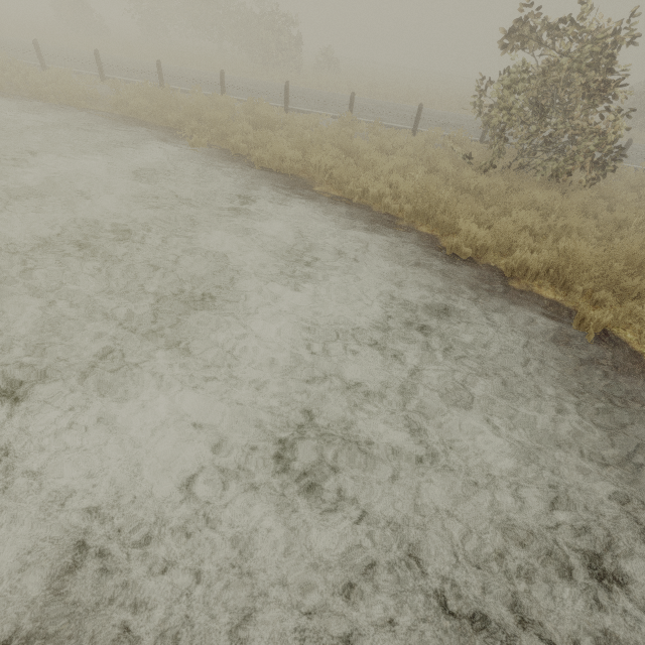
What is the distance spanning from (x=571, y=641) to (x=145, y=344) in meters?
4.46

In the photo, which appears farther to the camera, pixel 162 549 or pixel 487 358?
pixel 487 358

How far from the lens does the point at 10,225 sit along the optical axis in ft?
17.1

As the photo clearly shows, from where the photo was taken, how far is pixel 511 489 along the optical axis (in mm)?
2908

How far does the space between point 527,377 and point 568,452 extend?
3.06 feet

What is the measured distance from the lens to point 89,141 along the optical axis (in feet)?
27.8

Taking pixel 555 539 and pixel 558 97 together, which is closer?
pixel 555 539

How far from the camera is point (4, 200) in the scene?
5.79m

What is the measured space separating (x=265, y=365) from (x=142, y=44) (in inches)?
1370

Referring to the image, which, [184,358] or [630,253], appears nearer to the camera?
[184,358]

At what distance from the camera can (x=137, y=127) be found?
32.1 ft

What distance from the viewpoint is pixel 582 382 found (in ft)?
12.8

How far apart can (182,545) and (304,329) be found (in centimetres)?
251

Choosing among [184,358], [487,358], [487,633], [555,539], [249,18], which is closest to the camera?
[487,633]

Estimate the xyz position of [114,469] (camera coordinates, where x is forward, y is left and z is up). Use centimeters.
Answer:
(269, 173, -122)

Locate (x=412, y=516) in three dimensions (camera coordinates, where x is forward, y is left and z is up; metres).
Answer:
(2.65, -0.74, -1.60)

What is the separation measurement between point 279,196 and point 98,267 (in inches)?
156

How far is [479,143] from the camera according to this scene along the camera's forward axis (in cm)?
1119

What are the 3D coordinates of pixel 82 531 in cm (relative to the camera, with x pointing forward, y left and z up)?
(234, 175, -152)

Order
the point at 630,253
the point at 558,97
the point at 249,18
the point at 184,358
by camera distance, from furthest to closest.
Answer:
1. the point at 249,18
2. the point at 558,97
3. the point at 630,253
4. the point at 184,358

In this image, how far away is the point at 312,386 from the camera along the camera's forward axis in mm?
3518

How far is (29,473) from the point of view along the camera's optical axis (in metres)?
2.59

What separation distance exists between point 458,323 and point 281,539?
137 inches
